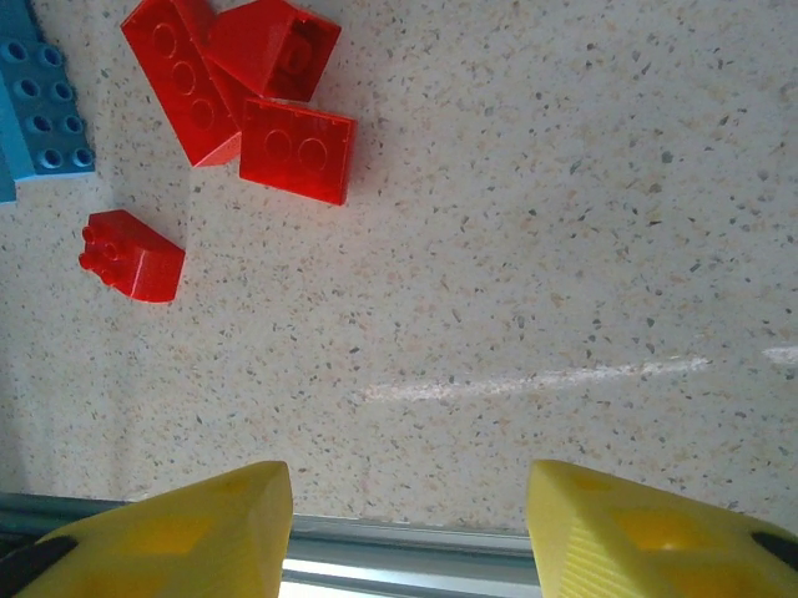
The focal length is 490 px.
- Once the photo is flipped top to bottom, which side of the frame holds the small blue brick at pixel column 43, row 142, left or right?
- Left.
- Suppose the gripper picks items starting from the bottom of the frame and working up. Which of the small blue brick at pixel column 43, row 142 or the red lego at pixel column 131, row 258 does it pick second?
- The small blue brick.
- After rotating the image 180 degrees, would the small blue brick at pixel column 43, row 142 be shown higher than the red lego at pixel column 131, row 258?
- No.
